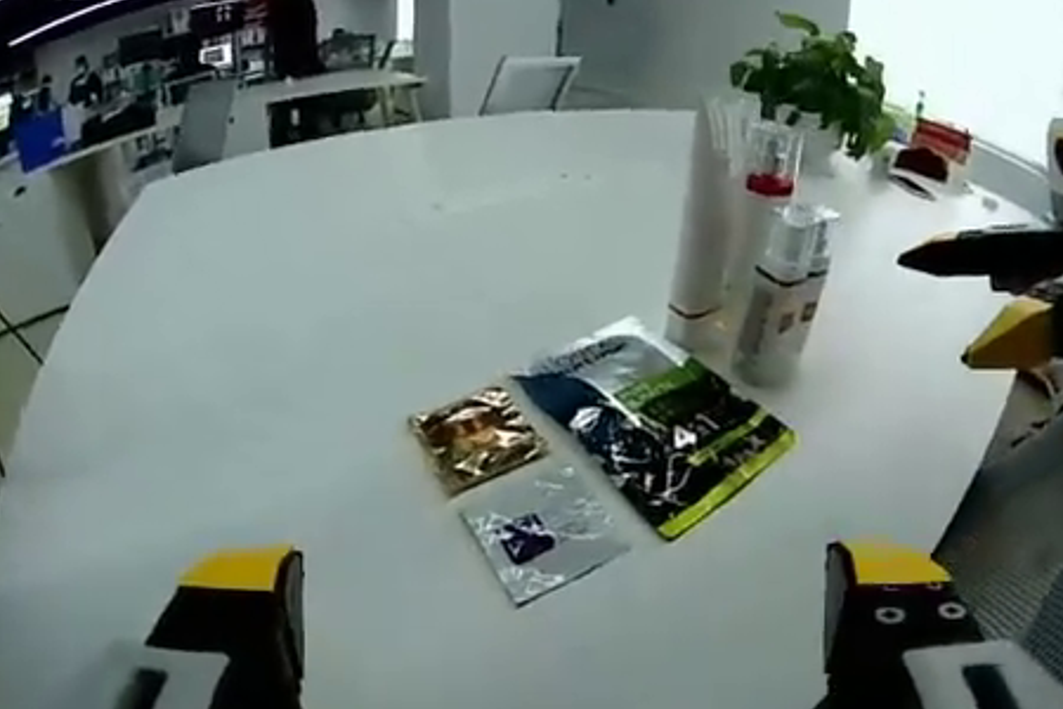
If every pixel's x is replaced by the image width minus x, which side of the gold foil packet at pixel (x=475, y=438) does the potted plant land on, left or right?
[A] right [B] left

B

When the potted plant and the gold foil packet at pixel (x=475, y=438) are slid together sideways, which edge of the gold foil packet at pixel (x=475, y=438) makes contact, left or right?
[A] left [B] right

B

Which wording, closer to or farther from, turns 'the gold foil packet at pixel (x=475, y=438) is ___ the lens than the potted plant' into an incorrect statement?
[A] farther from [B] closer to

A

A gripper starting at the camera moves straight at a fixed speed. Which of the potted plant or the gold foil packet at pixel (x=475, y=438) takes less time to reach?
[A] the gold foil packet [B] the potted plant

A

